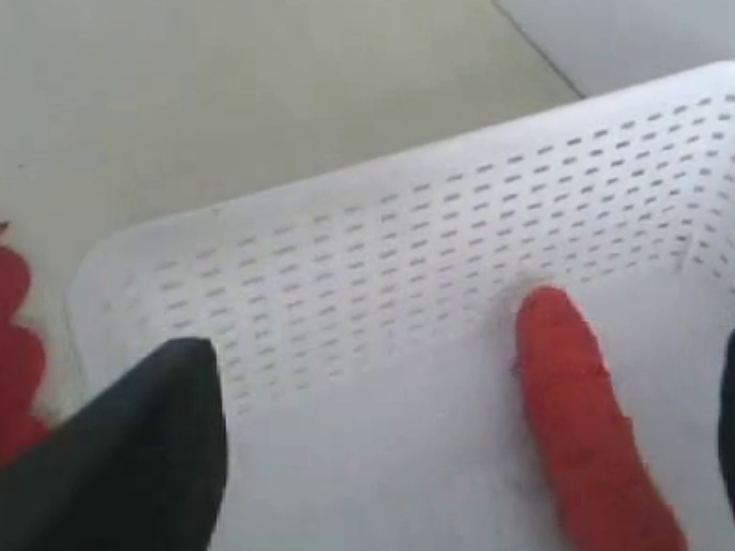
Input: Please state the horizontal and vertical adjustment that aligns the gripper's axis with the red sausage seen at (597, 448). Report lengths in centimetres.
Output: right: 4.0 cm, then down: 10.5 cm
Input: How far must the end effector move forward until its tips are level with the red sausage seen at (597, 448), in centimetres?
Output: 12.0 cm
